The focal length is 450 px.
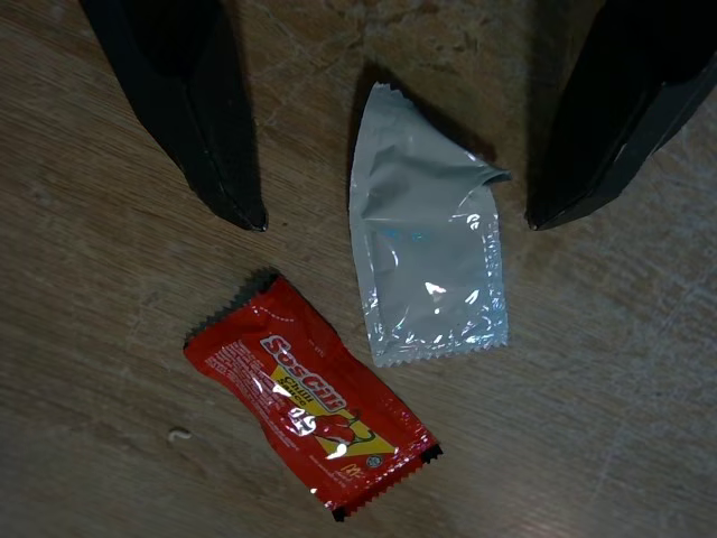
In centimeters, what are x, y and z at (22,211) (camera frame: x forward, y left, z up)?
(10.8, 8.3, 1.6)

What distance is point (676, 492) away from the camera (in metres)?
0.149

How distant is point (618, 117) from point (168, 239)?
10.1 centimetres

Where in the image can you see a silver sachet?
(427, 276)

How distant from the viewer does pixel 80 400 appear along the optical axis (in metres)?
0.134

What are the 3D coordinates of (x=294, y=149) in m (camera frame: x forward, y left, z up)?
(0.102, 0.015, 0.029)

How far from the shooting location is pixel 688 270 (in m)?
0.116

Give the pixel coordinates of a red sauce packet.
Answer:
[315,399]

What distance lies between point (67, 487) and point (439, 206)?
0.511 ft

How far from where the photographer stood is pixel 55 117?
9.7 centimetres

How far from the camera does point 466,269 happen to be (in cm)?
10.7

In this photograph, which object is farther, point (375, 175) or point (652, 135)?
point (375, 175)

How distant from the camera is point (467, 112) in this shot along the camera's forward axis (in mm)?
99

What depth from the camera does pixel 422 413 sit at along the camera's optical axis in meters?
0.134

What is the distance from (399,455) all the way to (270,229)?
75 mm

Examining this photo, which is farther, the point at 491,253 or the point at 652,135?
the point at 491,253

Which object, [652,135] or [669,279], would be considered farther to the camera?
[669,279]

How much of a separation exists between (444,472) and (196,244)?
104 mm

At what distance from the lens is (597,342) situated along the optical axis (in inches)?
4.91
